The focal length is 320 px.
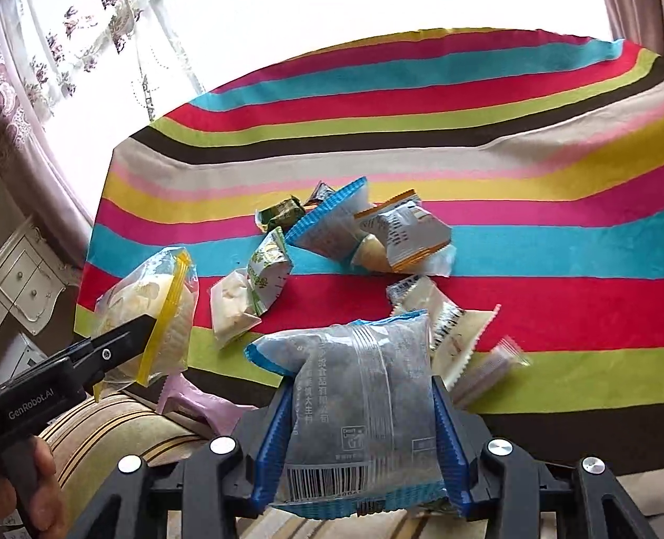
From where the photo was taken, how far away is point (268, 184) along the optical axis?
461 millimetres

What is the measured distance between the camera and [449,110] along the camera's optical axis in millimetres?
432

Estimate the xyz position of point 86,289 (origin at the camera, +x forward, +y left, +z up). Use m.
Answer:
(0.415, 0.403, -0.019)

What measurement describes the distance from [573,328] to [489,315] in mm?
74

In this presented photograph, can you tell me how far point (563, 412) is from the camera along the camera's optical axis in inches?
5.51

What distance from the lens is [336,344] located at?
0.336ft

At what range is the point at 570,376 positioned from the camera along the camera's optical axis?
153 mm

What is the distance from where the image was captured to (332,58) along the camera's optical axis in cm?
52.7

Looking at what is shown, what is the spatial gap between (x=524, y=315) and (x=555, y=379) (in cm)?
5.4

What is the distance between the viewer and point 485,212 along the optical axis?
286mm

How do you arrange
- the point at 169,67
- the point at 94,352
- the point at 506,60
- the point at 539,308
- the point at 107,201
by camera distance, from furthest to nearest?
the point at 169,67, the point at 107,201, the point at 506,60, the point at 539,308, the point at 94,352

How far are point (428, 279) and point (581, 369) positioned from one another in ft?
0.41

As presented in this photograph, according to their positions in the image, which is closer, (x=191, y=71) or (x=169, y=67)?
(x=169, y=67)

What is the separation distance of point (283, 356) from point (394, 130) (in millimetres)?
437

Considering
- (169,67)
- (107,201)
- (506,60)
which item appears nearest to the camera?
(506,60)

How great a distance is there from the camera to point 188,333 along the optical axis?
181mm

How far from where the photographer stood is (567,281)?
0.662ft

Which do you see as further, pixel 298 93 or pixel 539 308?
pixel 298 93

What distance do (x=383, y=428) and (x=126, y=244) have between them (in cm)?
53.0

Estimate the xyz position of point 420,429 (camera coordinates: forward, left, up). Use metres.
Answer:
(0.089, -0.027, -0.049)

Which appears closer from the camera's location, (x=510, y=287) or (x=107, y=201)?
(x=510, y=287)

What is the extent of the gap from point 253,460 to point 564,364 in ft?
0.63

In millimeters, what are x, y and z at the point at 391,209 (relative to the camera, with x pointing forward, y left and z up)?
(259, -48, 50)
